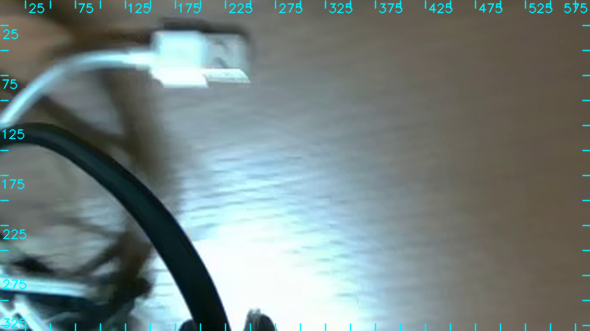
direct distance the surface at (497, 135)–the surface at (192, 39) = 9.6 cm
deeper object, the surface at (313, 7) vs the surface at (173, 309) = The surface at (173, 309)
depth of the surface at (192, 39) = 16.4 cm
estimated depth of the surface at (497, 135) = 17.8 cm
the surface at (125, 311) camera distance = 19.4 cm
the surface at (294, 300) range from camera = 19.8 cm
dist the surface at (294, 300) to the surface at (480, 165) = 7.6 cm
